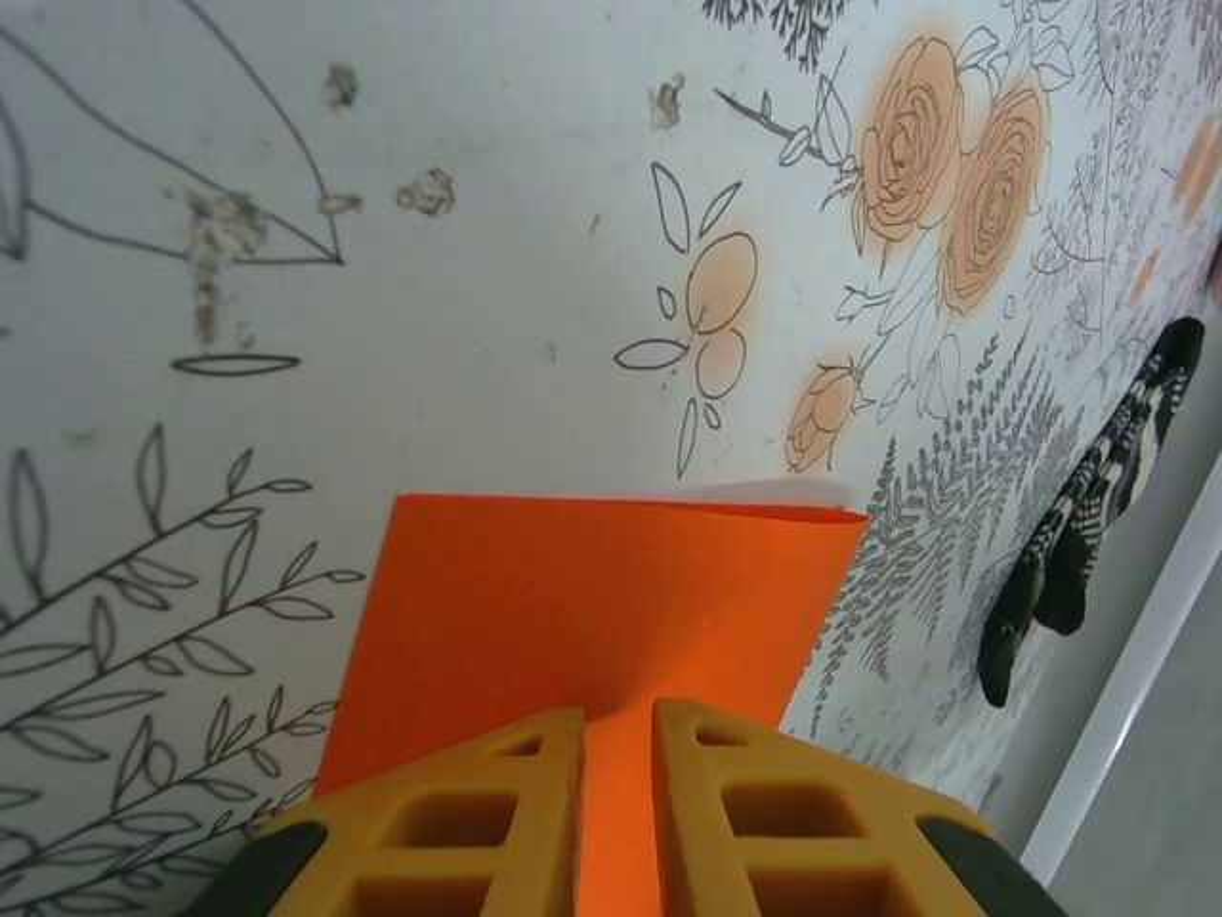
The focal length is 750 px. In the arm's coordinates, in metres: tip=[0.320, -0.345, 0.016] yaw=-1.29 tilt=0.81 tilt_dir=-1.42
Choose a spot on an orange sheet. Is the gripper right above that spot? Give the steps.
Orange sheet: at (516, 606)
Where the gripper would land: (595, 721)
Gap right in the image ≈ -0.010 m
Gap up in the image ≈ 0.025 m
Image right, in the arm's axes = (cos(yaw), sin(yaw)) = (cos(-1.29), sin(-1.29)) = (0.277, -0.961)
Image up, in the arm's axes = (-sin(yaw), cos(yaw)) = (0.961, 0.277)
Move = gap right · image right + gap up · image up = -0.010 · (0.277, -0.961) + 0.025 · (0.961, 0.277) = (0.021, 0.017) m
New position = tip + move = (0.320, -0.345) + (0.021, 0.017) = (0.341, -0.328) m
Length of the move = √(0.021² + 0.017²) = 0.027 m
Lined up (within 0.02 m)? 0.027 ≥ 0.02, so no
